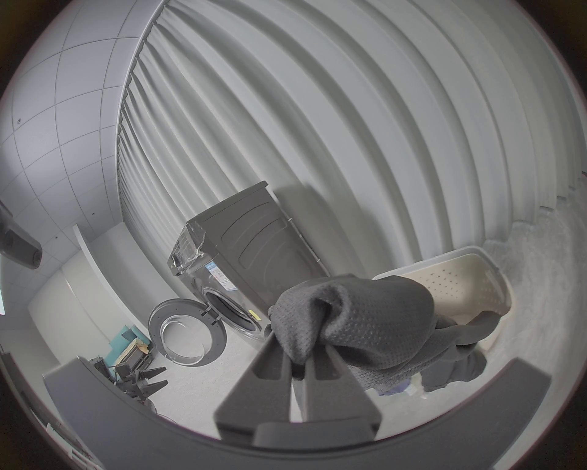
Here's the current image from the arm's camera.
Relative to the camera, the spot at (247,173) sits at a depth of 88.5 cm.
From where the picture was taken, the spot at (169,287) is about 346.0 cm away.
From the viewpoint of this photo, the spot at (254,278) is 49.1 cm away.
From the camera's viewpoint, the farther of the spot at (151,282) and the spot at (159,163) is the spot at (151,282).
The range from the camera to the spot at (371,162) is 58.6 cm.
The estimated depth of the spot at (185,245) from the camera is 44.3 cm.
